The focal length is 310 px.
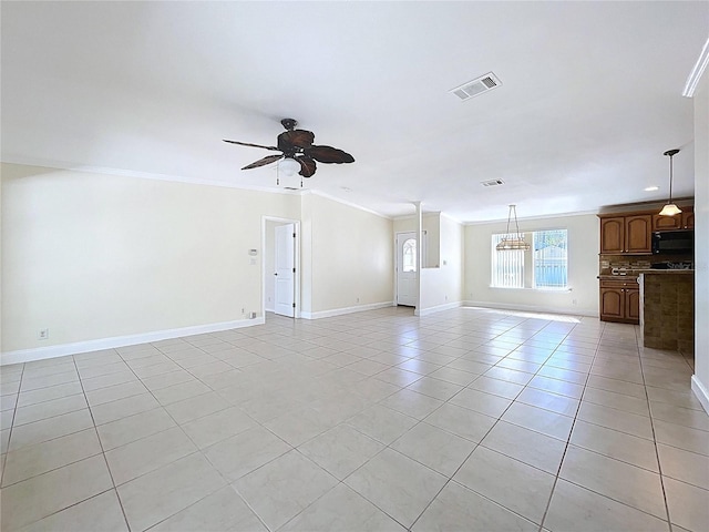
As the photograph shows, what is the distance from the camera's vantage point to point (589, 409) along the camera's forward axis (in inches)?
101

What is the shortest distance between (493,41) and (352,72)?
99 cm

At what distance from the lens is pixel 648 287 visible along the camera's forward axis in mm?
4363

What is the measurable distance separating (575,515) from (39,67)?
436 centimetres

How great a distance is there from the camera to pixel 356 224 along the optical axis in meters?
7.77

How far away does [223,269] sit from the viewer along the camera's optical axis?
5.59m

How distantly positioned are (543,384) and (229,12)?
156 inches

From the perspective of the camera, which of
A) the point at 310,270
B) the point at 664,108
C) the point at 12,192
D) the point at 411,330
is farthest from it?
the point at 310,270

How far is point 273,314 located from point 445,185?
4.84 metres

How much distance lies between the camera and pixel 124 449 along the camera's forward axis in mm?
2035

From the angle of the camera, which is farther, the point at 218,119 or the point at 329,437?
the point at 218,119

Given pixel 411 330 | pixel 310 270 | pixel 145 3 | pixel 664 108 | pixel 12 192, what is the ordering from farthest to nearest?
pixel 310 270 → pixel 411 330 → pixel 12 192 → pixel 664 108 → pixel 145 3

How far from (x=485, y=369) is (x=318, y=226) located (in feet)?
14.8

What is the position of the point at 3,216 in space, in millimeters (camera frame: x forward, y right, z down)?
(3740, -4279, -602)

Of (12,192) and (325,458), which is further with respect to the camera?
(12,192)

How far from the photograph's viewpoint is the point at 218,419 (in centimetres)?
241

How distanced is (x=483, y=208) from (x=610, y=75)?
5.16 m

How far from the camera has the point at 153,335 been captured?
4.81 meters

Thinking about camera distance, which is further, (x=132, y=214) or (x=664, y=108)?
(x=132, y=214)

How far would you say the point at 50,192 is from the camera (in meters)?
4.05

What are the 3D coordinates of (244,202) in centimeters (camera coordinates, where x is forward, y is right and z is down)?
(586, -211, -122)

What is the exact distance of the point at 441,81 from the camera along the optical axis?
96.9 inches

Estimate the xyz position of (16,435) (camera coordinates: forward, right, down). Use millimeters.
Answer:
(2205, -2435, 1216)
